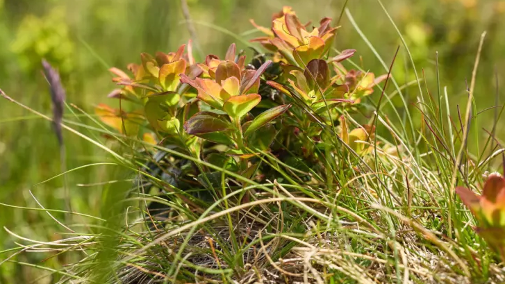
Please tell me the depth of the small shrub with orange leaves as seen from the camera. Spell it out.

Eighteen inches.

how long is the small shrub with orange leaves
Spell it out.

Six inches.

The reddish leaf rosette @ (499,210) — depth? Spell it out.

Fifteen inches.

